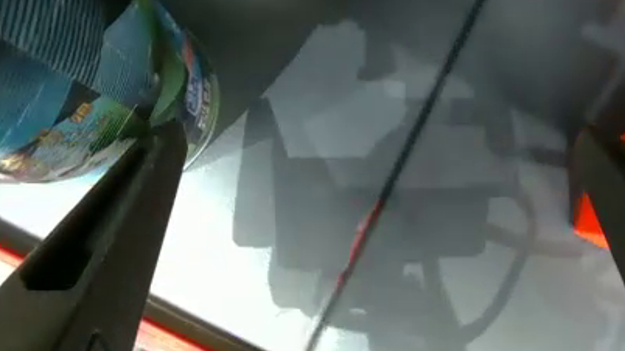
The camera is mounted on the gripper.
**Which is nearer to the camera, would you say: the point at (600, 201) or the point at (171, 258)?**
The point at (600, 201)

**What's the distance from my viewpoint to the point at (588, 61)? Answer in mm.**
~215 millimetres

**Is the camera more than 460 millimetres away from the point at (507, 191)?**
No

